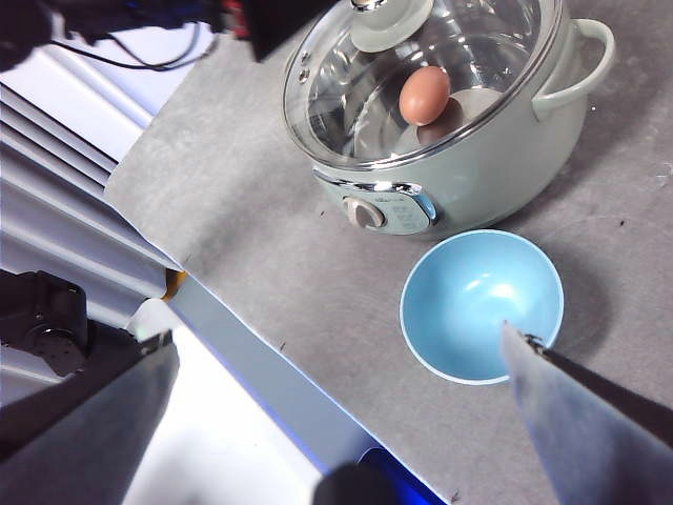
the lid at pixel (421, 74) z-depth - 17 inches
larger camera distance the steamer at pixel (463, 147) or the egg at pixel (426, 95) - the egg
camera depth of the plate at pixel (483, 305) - 16 inches
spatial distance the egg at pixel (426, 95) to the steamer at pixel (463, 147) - 5 inches
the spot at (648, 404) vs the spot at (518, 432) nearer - the spot at (648, 404)
